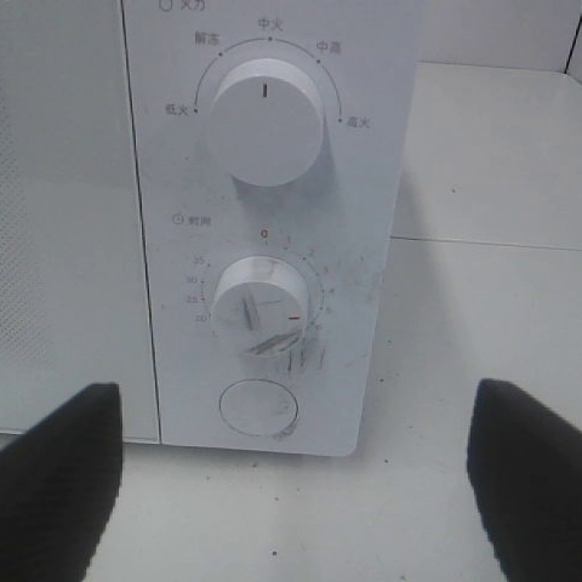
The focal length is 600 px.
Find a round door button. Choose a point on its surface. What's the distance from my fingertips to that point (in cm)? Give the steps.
Where the fingertips would meet: at (297, 424), depth ≈ 12.0 cm
Round door button: at (257, 406), depth ≈ 27.8 cm
Ahead = object depth − fingertip depth = 27.8 − 12.0 = 15.8 cm
Right of the fingertips ≈ -1.8 cm
Down from the fingertips ≈ 3.3 cm
Straight-line distance = √(ahead² + right² + down²) = √(15.8² + (-1.8)² + 3.3²) = 16.2 cm
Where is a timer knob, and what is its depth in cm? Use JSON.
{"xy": [260, 303], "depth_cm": 22.6}
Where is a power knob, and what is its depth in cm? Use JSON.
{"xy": [266, 121], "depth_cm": 18.8}
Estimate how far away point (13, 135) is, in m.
0.215
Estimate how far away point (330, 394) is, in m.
0.272
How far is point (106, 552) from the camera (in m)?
0.264
